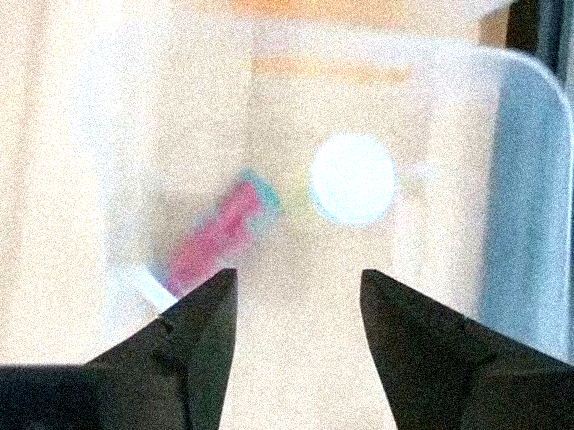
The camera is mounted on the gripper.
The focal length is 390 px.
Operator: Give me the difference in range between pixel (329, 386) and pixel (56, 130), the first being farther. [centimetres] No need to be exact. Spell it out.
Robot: Three centimetres.
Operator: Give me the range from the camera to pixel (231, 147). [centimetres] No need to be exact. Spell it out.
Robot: Seventeen centimetres.
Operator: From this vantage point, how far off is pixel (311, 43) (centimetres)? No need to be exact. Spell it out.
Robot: Eighteen centimetres.
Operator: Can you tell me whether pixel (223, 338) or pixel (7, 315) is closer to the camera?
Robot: Pixel (223, 338).
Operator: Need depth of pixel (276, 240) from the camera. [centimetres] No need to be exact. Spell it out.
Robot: Eighteen centimetres.
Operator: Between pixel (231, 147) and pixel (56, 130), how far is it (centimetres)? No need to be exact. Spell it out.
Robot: Seven centimetres.
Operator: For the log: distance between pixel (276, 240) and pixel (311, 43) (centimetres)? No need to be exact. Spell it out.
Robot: Nine centimetres.
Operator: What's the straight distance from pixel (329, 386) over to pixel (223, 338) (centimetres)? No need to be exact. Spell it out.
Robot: Twelve centimetres.
